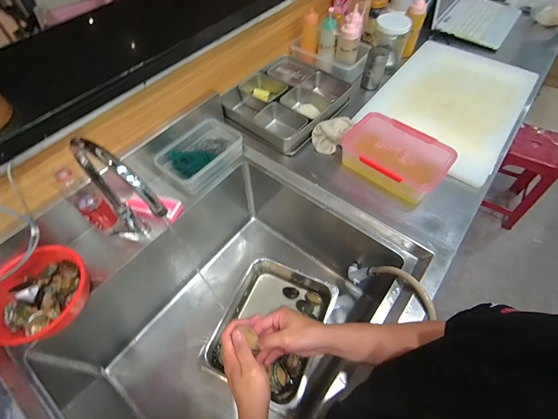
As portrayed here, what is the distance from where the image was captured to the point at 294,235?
988 millimetres

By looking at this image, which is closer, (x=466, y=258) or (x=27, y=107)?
(x=27, y=107)

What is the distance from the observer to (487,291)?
1.60 metres

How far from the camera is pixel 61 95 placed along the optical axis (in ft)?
3.21

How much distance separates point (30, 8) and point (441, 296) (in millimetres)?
3028

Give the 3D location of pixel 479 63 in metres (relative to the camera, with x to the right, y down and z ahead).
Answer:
(0.706, -0.514, 1.039)

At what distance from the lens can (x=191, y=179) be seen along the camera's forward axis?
0.78 meters

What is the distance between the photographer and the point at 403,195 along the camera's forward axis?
740 millimetres

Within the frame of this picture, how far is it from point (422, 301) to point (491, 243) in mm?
1382

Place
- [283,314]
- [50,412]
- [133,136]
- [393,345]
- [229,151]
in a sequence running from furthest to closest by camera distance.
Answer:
[229,151] → [133,136] → [50,412] → [283,314] → [393,345]

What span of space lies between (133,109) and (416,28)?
1.00 meters

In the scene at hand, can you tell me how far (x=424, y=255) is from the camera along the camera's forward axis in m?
0.67

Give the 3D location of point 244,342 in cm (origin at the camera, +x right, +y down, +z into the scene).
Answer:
(-5.0, 19.5, 43.3)

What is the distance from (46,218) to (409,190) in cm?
90.2

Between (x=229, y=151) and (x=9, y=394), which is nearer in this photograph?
(x=9, y=394)

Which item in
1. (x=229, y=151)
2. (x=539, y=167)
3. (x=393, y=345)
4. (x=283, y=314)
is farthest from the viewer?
(x=539, y=167)

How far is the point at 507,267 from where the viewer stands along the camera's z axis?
5.381ft

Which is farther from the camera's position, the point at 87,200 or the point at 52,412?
the point at 87,200

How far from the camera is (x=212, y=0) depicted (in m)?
1.47

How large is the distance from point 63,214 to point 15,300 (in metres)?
0.23

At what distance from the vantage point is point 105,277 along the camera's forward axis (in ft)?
2.23

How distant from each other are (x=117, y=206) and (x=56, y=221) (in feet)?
0.82

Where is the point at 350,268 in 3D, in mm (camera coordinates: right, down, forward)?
(203, 168, 834)
